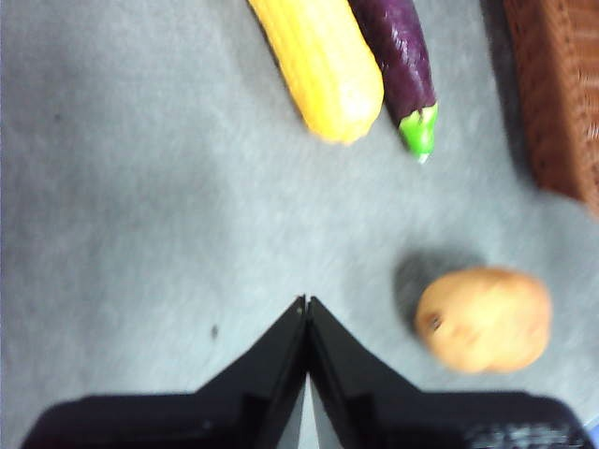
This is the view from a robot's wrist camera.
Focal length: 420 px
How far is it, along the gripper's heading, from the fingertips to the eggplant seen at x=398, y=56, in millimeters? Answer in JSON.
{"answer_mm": 146}
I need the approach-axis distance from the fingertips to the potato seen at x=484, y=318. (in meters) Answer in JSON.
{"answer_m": 0.073}
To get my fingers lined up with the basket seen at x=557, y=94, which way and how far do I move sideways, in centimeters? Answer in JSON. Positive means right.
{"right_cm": 18.0}
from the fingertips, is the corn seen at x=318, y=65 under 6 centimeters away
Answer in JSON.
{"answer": false}
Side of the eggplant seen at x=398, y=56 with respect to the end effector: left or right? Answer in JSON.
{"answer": "right"}
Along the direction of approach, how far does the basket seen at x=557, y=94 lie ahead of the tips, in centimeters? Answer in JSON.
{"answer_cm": 20.6}
